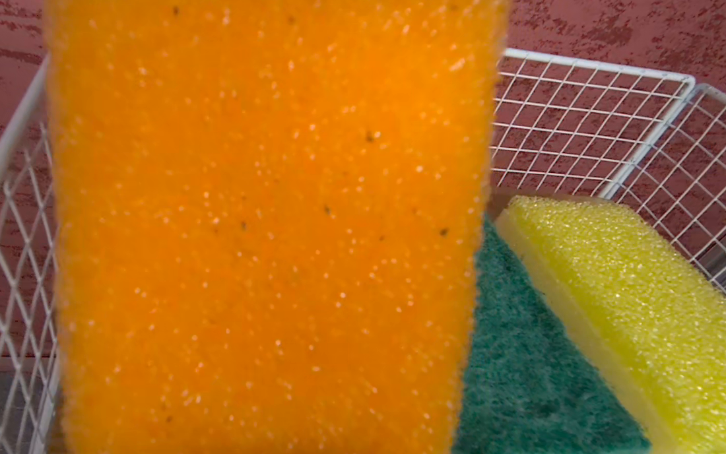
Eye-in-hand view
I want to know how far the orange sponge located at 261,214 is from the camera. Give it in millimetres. 64
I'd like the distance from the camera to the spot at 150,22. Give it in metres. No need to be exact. 0.06
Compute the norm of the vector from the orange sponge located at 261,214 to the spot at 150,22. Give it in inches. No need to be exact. 1
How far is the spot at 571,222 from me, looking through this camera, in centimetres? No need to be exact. 23
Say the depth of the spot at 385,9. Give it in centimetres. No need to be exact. 7
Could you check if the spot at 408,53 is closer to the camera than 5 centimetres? no
